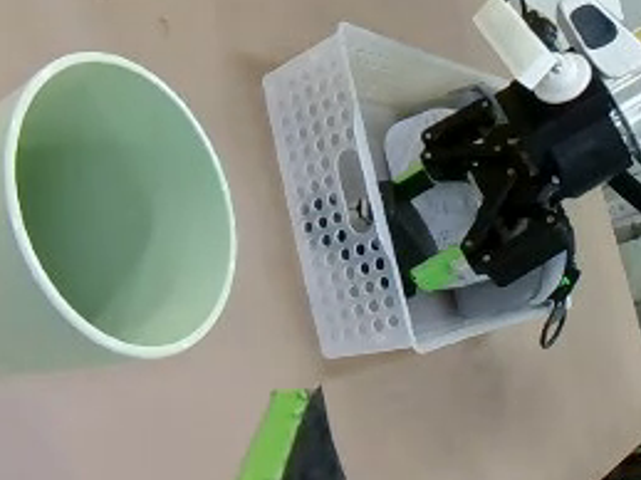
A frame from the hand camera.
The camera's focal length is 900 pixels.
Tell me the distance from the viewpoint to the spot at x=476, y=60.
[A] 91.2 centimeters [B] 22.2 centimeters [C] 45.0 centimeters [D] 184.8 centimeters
A
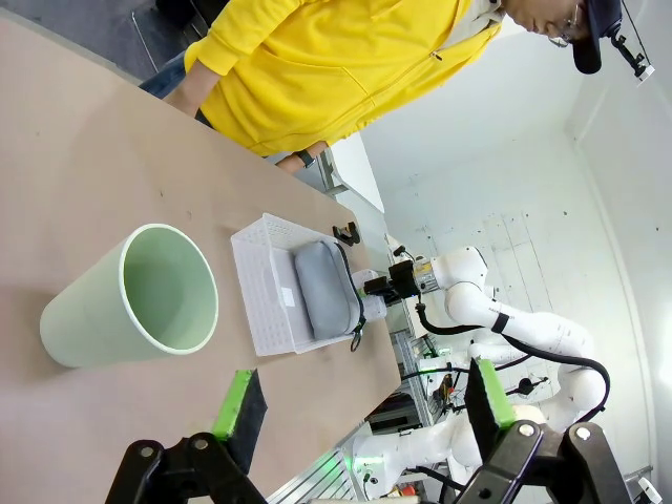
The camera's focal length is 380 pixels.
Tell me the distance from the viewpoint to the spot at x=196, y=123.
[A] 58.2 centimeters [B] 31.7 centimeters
A
